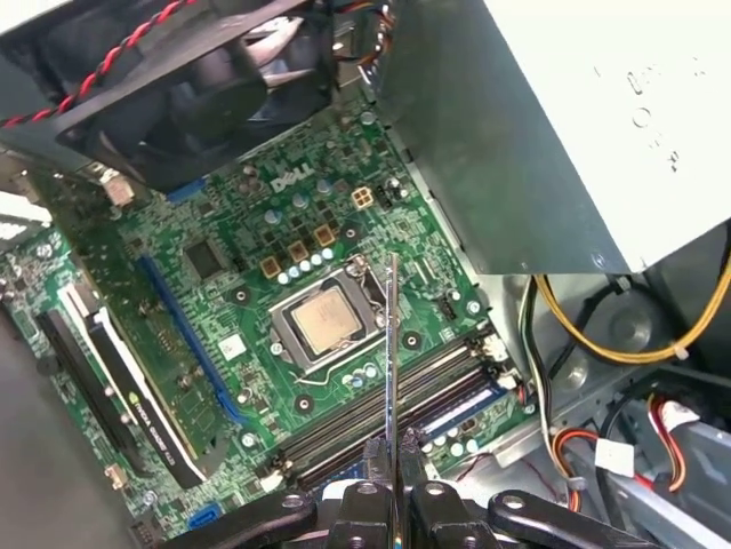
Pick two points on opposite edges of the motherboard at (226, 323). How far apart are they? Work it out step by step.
Physical size ~ 25.2 cm
Edge pixels: (41, 370), (463, 265)
Size in the image = sqrt((463 - 41)**2 + (370 - 265)**2) = 435 px
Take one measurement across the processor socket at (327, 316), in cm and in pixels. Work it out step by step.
Physical size ~ 4.9 cm
Edge pixels: (309, 286), (352, 357)
Size in the image = sqrt((352 - 309)**2 + (357 - 286)**2) = 83 px
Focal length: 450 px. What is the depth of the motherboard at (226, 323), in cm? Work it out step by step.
Depth = focal length * physical size / size in the image = 450 * 25.2 / 435 = 26.1 cm
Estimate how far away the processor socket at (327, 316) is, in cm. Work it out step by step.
Depth = focal length * physical size / size in the image = 450 * 4.9 / 83 = 26.6 cm
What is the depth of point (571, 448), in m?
0.254
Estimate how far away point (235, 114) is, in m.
0.178
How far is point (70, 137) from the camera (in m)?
0.129
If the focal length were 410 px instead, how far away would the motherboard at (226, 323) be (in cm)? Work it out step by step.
Depth = focal length * physical size / size in the image = 410 * 25.2 / 435 = 23.8 cm
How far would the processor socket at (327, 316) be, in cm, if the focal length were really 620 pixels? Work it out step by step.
Depth = focal length * physical size / size in the image = 620 * 4.9 / 83 = 36.6 cm
